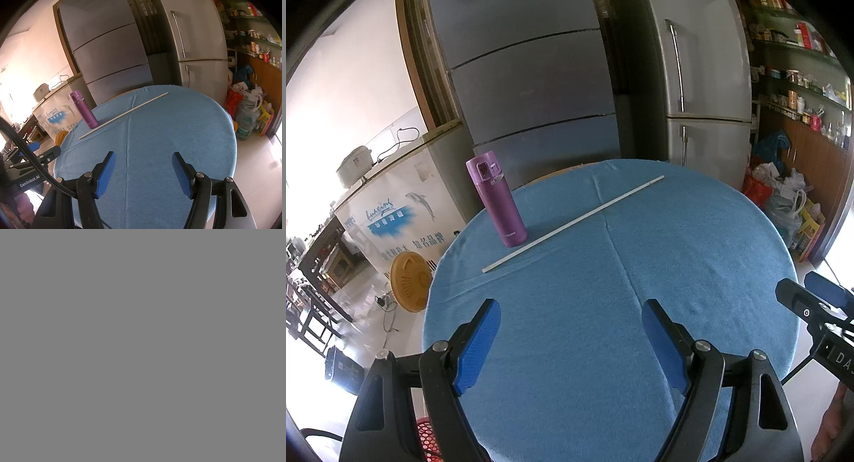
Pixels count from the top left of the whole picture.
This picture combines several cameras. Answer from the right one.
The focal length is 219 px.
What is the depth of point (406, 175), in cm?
82.6
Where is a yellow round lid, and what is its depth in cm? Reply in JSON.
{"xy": [410, 280], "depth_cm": 92.6}
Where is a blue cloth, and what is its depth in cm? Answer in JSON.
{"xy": [605, 284], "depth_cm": 38.1}
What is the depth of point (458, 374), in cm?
6.1
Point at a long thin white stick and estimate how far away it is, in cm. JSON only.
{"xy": [573, 223], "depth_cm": 52.4}
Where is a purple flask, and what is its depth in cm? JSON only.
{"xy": [496, 203], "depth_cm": 43.6}
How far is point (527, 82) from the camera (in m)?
0.609
